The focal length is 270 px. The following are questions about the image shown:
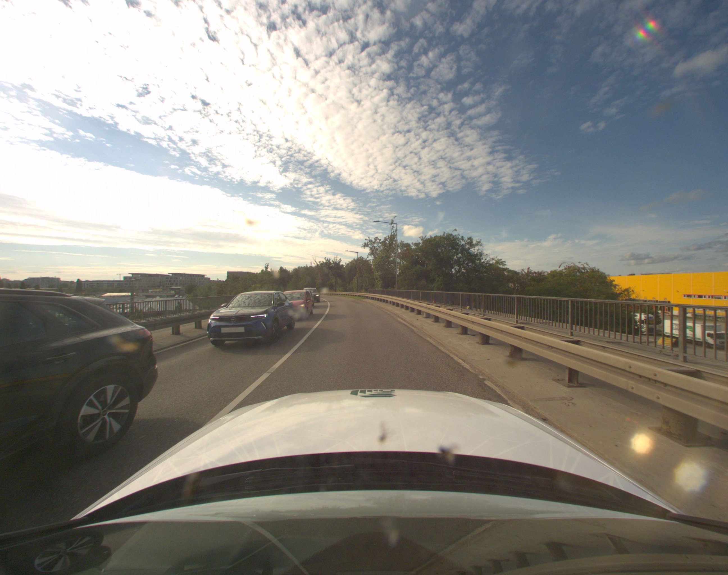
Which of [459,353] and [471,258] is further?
[471,258]

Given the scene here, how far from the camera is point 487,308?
11953mm

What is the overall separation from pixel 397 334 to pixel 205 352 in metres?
5.25

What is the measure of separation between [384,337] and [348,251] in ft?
154

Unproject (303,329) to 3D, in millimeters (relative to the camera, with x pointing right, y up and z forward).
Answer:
(-2457, -1600, 10179)

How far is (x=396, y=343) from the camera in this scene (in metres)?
7.21

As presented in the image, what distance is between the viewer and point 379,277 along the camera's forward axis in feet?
129

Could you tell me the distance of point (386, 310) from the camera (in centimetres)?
1617

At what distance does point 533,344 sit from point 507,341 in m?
0.74

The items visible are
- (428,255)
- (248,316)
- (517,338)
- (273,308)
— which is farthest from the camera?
(428,255)

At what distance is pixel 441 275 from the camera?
32.4m

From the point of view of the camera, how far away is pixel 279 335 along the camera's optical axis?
8.51 meters

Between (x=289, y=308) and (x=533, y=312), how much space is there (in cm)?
833

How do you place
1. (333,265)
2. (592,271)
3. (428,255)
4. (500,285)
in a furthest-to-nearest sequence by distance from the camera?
(333,265)
(592,271)
(428,255)
(500,285)

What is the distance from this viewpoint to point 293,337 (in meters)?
8.43

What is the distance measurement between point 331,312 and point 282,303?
24.8 feet

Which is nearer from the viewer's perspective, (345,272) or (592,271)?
(592,271)

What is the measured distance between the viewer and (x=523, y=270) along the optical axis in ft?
128

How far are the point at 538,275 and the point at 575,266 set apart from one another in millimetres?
4149

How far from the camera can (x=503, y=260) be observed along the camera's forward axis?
44.5 meters

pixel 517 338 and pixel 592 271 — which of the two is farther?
pixel 592 271

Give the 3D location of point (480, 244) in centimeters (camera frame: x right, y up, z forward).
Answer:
(1314, 480, 3207)

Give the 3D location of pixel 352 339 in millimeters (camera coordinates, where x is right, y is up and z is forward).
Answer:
(-464, -1515, 7796)
